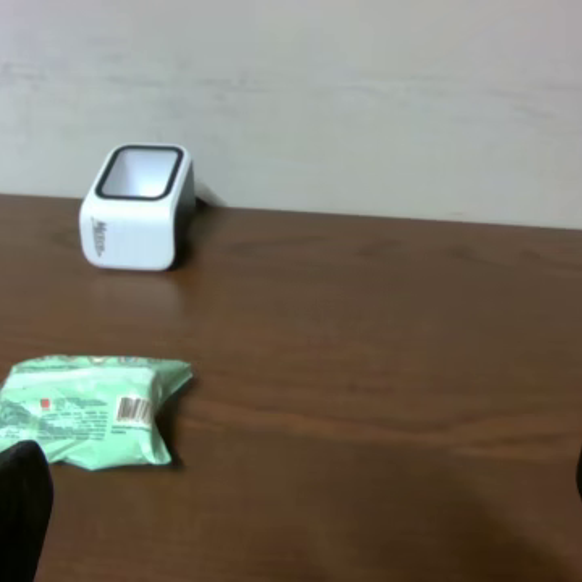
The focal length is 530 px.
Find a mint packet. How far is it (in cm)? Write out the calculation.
Location: (75, 403)
Opposite edges: (64, 461), (73, 356)
Apparent size = sqrt((73 - 64)^2 + (461 - 356)^2) = 105 px
Actual size ≈ 6.4 cm
Distance = focal length * actual size / apparent size = 530 * 6.4 / 105 = 32.3 cm
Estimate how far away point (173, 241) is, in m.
0.481
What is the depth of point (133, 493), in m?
0.288
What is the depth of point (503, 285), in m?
0.490
